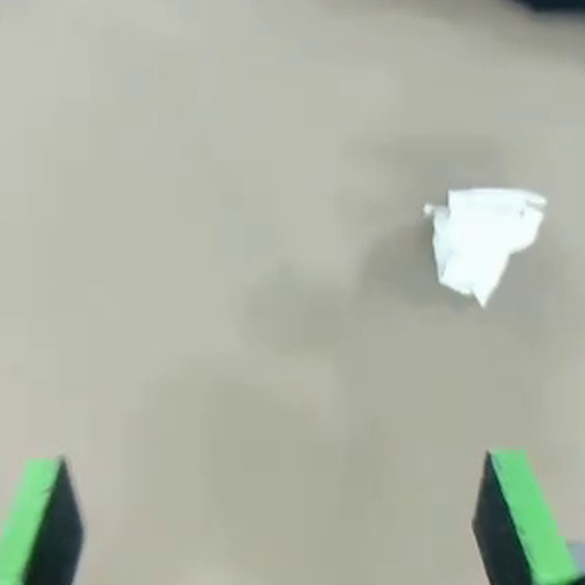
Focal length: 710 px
The paper seen at (484, 225) appears at a camera distance of 401 millimetres.
The breadth of the paper seen at (484, 225) is about 57 millimetres.
